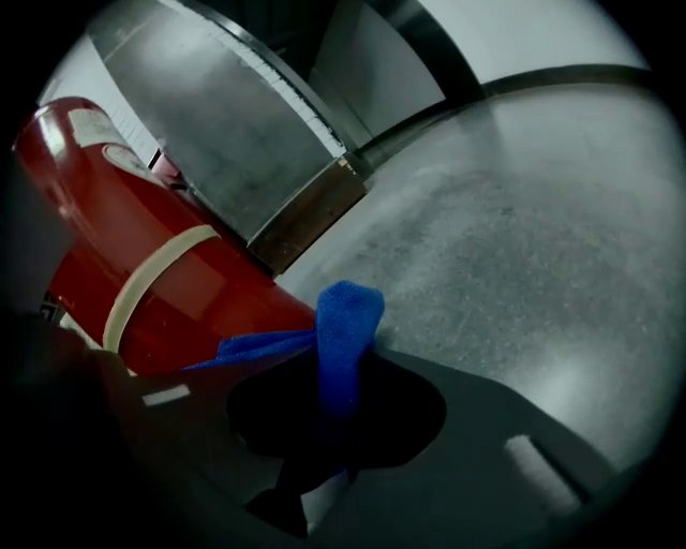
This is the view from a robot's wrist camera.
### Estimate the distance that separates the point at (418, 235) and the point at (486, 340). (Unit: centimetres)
I get 16.5 centimetres.

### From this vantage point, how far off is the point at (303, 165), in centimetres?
44.2 centimetres from the camera.

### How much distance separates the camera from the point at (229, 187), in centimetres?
I'd say 39.5 centimetres.

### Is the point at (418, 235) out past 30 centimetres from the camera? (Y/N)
N

